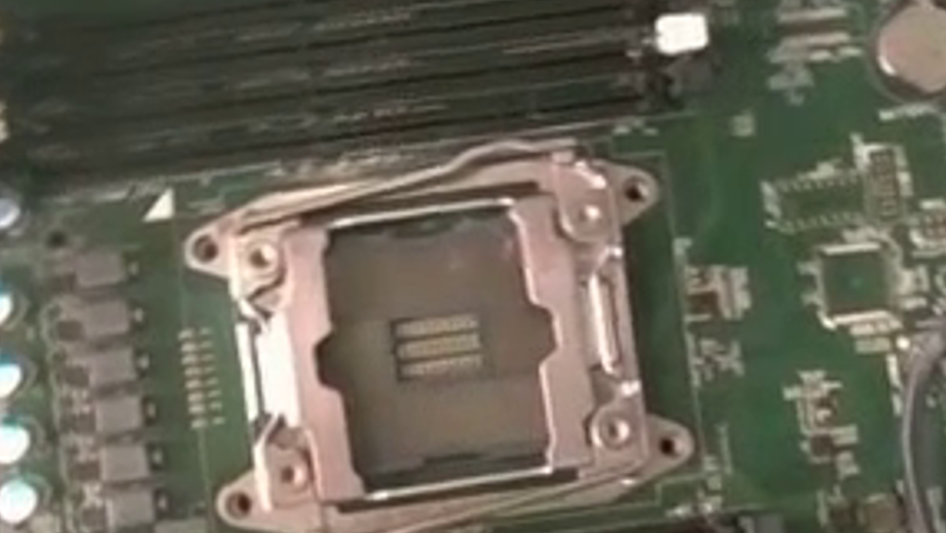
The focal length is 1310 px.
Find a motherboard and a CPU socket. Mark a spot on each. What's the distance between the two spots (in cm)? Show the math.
Motherboard: pixel (305, 392), depth ≈ 27.6 cm
CPU socket: pixel (431, 316), depth ≈ 28.3 cm
Gap across the image ≈ 3.1 cm
Depth gap = 28.3 - 27.6 = 0.7 cm
Straight-line distance = √(gap across the image² + depth gap²) = √(3.1² + 0.7²) = 3.2 cm
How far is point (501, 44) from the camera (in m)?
0.284
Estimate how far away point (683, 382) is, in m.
0.286
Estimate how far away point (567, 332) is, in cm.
28.0
